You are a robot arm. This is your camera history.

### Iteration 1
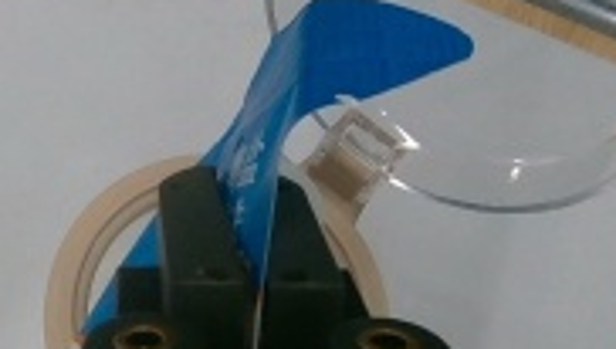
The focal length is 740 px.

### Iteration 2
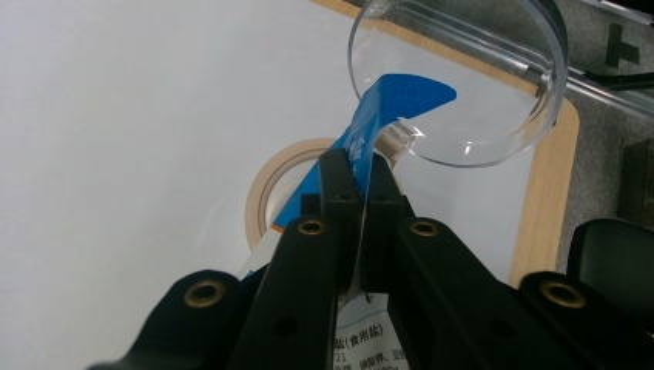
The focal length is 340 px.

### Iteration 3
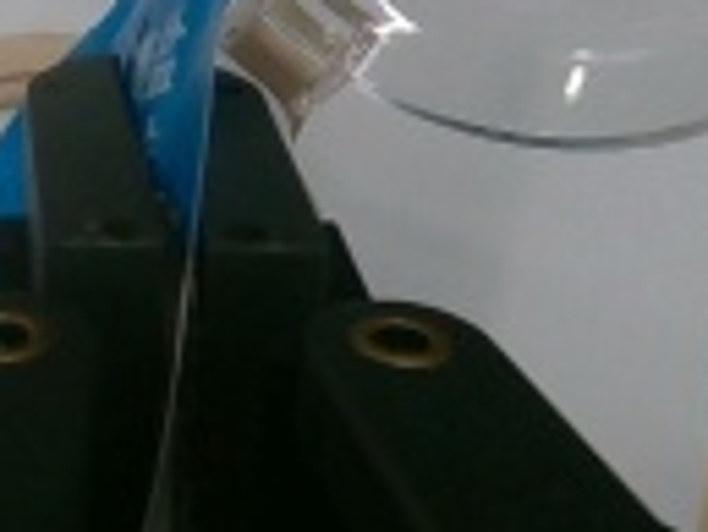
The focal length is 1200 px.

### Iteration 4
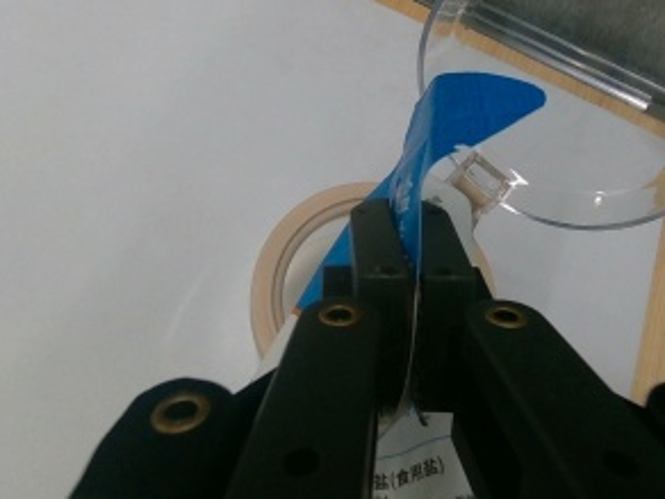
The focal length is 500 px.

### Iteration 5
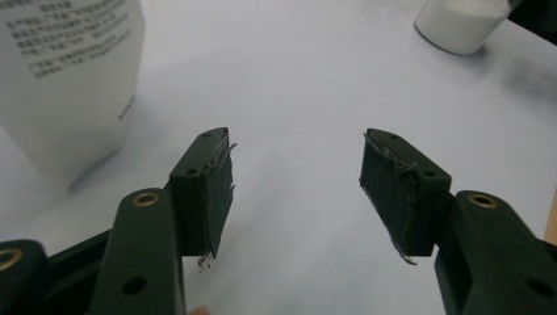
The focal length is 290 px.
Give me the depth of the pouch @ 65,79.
about 104 mm
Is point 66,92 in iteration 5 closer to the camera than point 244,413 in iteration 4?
no
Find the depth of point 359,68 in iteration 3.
about 150 mm
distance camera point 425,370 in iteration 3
about 79 mm
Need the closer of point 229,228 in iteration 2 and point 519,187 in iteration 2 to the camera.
point 229,228 in iteration 2
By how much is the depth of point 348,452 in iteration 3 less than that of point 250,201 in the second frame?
85 mm
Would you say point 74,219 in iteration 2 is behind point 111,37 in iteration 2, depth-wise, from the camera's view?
no
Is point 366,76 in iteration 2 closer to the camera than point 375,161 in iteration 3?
yes
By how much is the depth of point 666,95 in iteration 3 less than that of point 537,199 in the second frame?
156 mm
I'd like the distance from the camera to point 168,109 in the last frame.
about 174 mm
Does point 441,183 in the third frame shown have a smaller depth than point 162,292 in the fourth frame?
no
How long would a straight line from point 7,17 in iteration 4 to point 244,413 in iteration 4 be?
about 296 mm
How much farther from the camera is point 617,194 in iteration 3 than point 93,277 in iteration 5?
239 mm
